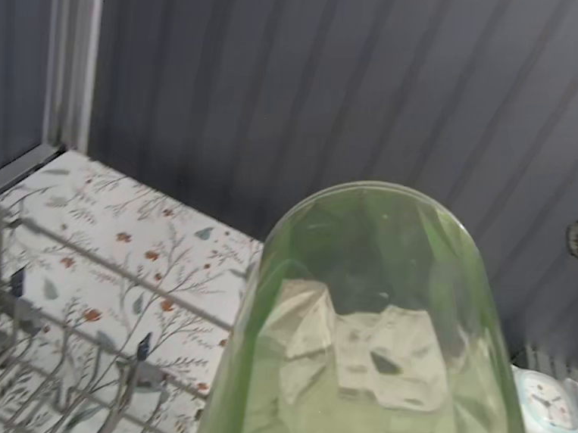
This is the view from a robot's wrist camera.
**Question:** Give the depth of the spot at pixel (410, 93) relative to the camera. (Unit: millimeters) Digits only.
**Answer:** 599

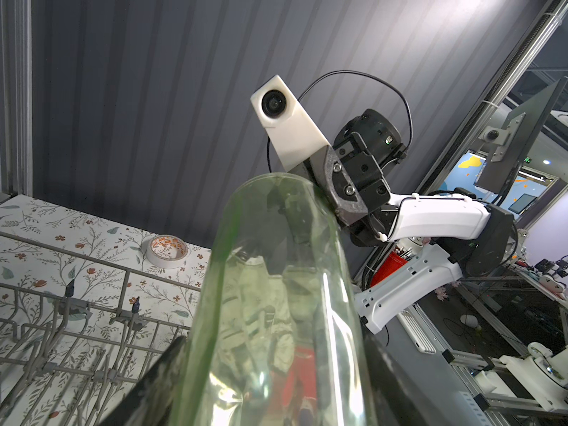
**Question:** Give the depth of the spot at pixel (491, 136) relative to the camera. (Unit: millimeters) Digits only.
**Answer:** 667

